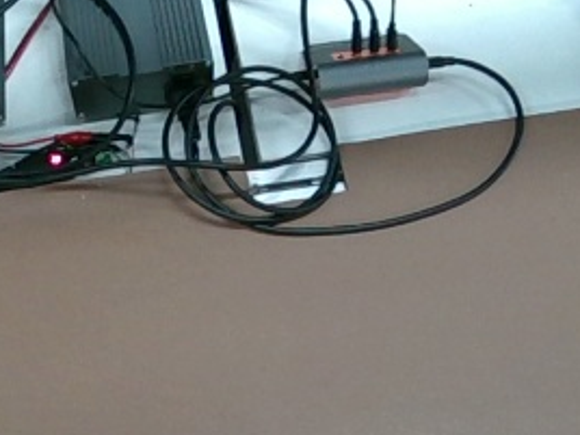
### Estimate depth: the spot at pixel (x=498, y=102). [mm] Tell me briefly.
From the viewpoint of this photo, the spot at pixel (x=498, y=102) is 756 mm away.

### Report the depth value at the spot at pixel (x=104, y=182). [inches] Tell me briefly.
The distance from the camera to the spot at pixel (x=104, y=182) is 27.0 in.

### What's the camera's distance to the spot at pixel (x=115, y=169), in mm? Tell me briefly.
The distance from the camera to the spot at pixel (x=115, y=169) is 691 mm.

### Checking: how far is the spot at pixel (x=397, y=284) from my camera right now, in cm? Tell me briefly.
From the viewpoint of this photo, the spot at pixel (x=397, y=284) is 67.0 cm away.

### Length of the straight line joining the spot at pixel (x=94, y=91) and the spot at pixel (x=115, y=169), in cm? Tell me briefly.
From the spot at pixel (x=94, y=91) to the spot at pixel (x=115, y=169) it is 6.6 cm.

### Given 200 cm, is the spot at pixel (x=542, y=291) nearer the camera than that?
yes

